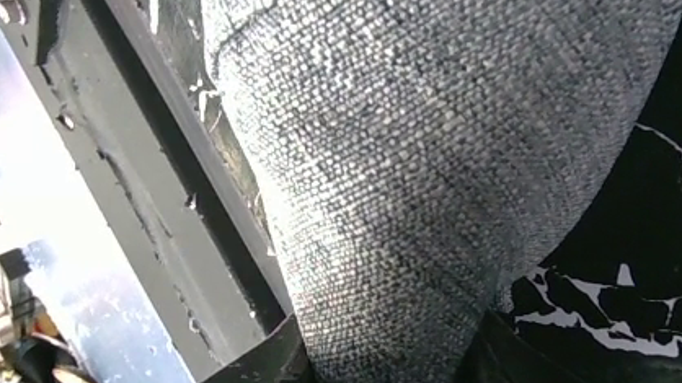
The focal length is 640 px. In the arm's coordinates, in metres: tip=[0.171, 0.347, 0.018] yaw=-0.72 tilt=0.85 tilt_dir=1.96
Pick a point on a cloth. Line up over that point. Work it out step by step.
Cloth: pixel (442, 0)
Going straight down, the gripper lands at: (430, 278)
Offset right in the image ≈ 0.037 m
Offset up in the image ≈ 0.076 m
Image right, in the arm's axes = (cos(yaw), sin(yaw)) = (cos(-0.72), sin(-0.72)) = (0.752, -0.659)
Image up, in the arm's axes = (-sin(yaw), cos(yaw)) = (0.659, 0.752)
Move = offset right × image right + offset up × image up = 0.037 × (0.752, -0.659) + 0.076 × (0.659, 0.752) = (0.078, 0.033) m
Target = tip + move = (0.171, 0.347) + (0.078, 0.033) = (0.249, 0.380) m
Distance to move = √(0.078² + 0.033²) = 0.085 m
Lined up to begin with (within 0.02 m)? 0.085 ≥ 0.02, so no
